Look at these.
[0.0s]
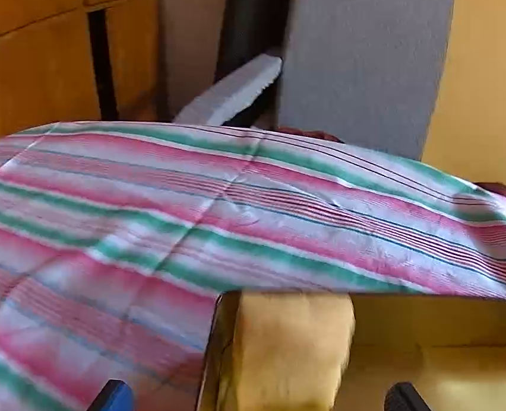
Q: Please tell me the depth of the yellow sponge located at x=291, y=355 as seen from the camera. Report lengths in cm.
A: 16.1 cm
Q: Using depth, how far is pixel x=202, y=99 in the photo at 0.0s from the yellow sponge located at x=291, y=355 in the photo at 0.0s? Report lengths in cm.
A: 52.4 cm
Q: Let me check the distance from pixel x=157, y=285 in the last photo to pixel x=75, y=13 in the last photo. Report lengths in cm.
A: 84.9 cm
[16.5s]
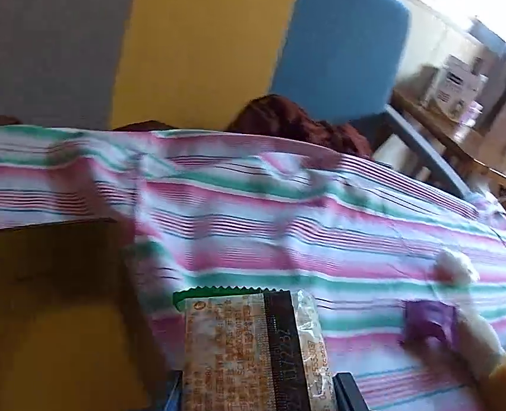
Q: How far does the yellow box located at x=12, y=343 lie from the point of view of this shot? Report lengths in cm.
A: 19.7 cm
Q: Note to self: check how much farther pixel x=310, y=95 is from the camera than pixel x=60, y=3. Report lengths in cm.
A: 27.6 cm
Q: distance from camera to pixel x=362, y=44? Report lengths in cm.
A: 91.8 cm
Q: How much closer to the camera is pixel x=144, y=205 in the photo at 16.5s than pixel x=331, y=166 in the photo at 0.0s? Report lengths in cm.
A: 5.6 cm
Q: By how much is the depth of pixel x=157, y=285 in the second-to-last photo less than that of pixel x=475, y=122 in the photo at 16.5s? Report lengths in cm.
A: 120.6 cm
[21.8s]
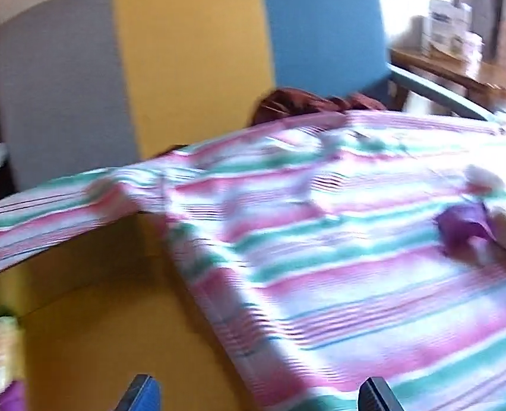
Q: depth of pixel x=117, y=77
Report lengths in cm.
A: 85.2 cm
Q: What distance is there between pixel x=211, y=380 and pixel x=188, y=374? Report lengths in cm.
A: 1.6 cm
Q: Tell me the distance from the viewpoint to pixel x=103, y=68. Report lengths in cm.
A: 83.6 cm
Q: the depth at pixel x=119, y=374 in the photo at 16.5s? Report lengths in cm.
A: 20.9 cm
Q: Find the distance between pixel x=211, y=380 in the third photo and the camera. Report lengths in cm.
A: 21.4 cm
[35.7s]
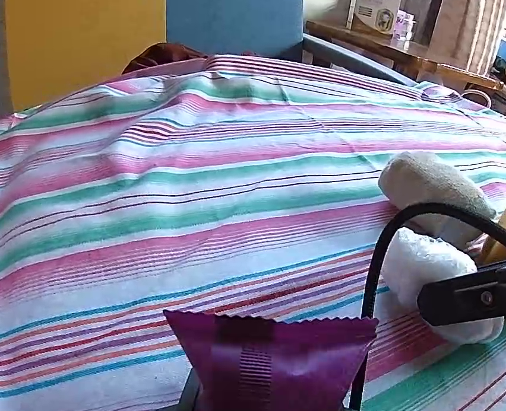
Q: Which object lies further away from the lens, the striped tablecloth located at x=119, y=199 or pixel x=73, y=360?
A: the striped tablecloth located at x=119, y=199
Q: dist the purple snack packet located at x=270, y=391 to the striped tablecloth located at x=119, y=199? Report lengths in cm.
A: 16.2 cm
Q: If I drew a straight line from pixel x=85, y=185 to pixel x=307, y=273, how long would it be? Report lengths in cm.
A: 14.9 cm
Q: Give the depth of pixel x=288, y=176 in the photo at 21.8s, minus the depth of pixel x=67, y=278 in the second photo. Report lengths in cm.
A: 17.6 cm
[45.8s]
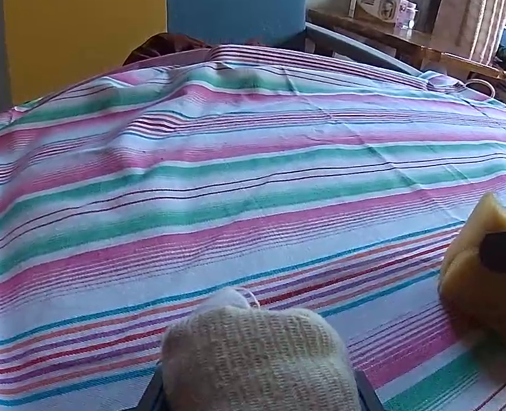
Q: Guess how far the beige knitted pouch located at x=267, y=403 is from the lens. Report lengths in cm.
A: 7.7 cm
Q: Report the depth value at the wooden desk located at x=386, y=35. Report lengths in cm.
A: 88.5 cm
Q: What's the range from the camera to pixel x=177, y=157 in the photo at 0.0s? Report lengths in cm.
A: 40.3 cm
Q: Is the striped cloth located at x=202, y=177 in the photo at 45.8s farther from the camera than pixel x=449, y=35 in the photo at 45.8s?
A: nope
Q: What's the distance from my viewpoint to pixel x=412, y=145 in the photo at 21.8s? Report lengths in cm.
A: 49.6 cm
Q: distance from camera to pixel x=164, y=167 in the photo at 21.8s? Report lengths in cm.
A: 51.7 cm
